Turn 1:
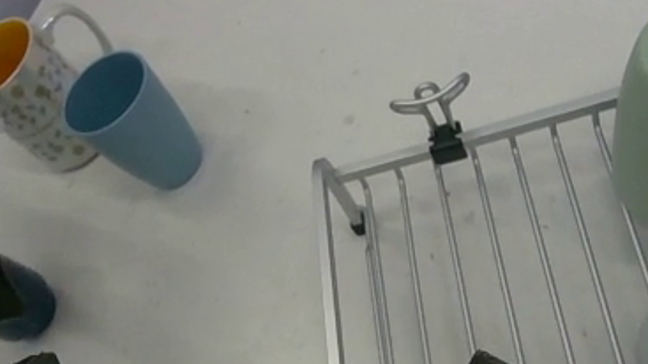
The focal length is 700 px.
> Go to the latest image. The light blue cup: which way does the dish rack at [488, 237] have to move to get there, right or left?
Left.
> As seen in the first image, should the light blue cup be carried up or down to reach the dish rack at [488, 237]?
Down.
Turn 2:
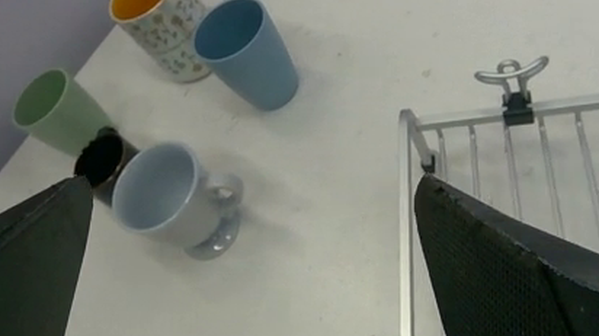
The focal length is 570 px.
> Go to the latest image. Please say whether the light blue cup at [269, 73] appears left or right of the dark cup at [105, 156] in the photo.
Right.
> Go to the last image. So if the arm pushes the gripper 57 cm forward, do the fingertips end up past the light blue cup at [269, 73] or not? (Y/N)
Y.
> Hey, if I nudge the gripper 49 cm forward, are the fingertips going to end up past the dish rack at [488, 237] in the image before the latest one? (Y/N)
Y.
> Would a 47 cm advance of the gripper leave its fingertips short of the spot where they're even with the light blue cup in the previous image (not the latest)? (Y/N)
N.
